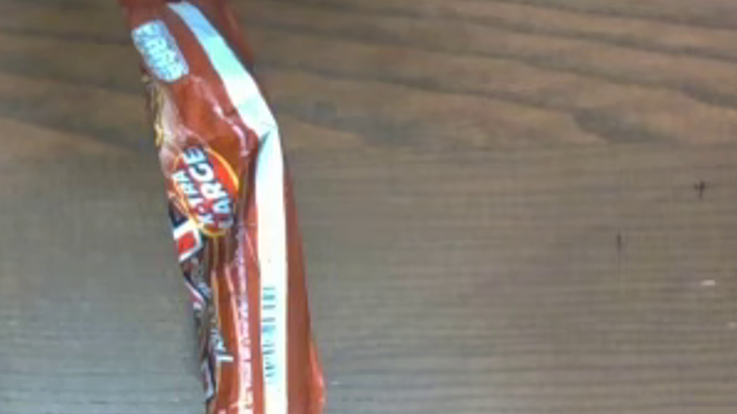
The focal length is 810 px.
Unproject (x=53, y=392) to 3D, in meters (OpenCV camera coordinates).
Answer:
(-0.107, 0.064, 0.261)

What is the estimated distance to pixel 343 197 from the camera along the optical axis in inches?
11.45

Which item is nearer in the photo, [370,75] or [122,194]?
[122,194]

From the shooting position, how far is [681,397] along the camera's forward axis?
321 mm

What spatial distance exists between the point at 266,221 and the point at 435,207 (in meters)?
0.074

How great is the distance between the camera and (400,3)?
299 millimetres

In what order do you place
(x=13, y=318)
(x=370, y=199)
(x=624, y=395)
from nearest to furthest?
(x=13, y=318) < (x=370, y=199) < (x=624, y=395)

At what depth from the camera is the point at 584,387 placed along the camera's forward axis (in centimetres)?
31.1

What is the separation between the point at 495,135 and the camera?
307 mm

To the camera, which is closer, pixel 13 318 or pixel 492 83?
pixel 13 318

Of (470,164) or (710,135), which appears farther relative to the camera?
(710,135)

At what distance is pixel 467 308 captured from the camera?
0.988 ft

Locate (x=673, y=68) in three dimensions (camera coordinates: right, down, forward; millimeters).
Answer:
(112, -52, 327)

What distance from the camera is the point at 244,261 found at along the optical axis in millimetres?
248

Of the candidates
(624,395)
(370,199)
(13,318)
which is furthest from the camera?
(624,395)

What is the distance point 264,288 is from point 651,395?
0.516 ft

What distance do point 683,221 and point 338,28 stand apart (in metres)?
0.148

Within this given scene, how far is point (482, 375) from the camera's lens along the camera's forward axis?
11.86 inches

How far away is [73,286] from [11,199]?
3.7 centimetres

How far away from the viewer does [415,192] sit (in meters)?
0.298

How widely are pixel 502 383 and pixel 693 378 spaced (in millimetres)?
74

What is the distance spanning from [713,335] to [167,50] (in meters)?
0.227

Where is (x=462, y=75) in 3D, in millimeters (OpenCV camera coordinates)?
(33, -48, 304)
